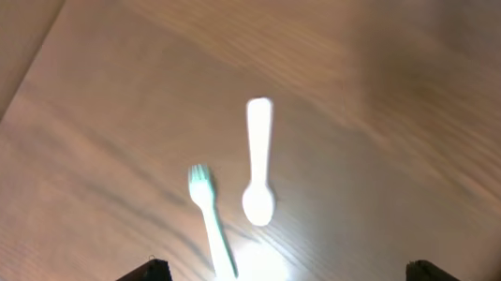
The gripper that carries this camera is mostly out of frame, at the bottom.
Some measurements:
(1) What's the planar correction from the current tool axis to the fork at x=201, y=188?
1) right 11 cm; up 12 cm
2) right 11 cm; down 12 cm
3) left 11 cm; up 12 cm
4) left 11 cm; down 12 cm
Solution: 4) left 11 cm; down 12 cm
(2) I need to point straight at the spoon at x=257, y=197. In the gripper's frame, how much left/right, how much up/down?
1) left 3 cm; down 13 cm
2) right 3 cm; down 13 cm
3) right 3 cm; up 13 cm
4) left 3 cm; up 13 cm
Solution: 1) left 3 cm; down 13 cm
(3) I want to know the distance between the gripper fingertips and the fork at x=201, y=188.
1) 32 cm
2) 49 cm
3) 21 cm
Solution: 1) 32 cm
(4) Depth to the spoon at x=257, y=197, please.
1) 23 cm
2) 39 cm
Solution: 2) 39 cm
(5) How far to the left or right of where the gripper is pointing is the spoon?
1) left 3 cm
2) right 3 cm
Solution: 1) left 3 cm
